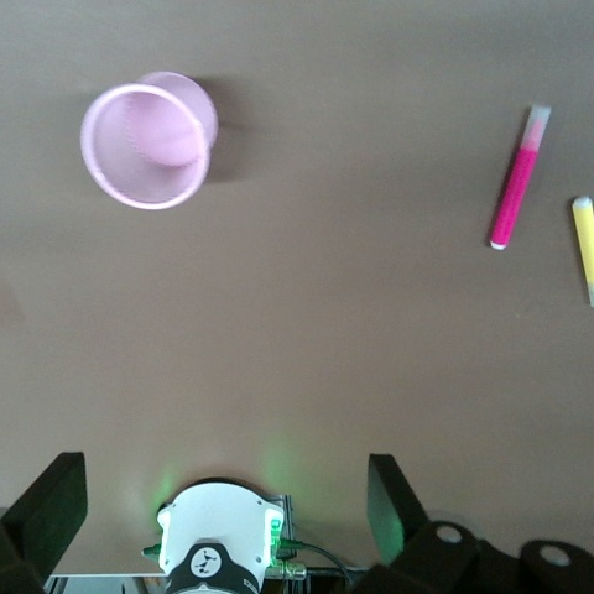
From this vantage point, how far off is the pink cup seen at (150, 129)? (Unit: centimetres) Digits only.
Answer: 42.4
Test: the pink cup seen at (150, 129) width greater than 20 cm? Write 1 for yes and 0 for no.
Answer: 0
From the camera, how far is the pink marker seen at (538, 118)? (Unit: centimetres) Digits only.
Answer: 41.5
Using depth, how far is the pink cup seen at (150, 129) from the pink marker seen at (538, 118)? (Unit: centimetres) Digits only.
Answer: 34.1
